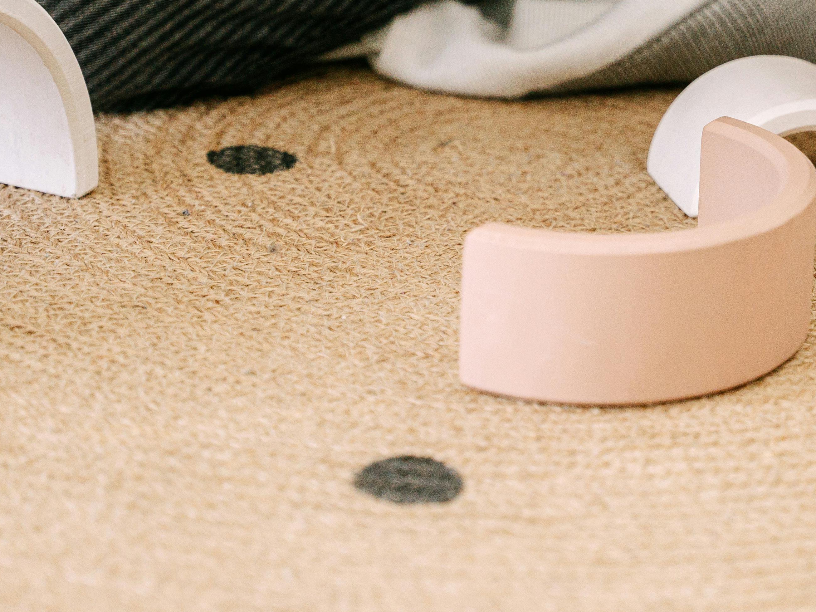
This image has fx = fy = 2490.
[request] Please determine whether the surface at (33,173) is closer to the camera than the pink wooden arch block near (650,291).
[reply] no
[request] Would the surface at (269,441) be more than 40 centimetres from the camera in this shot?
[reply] yes
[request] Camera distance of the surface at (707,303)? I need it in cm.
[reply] 69.4 centimetres
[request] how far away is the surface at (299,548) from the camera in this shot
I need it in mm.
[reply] 640 millimetres
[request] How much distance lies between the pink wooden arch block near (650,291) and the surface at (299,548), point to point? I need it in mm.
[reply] 119 millimetres
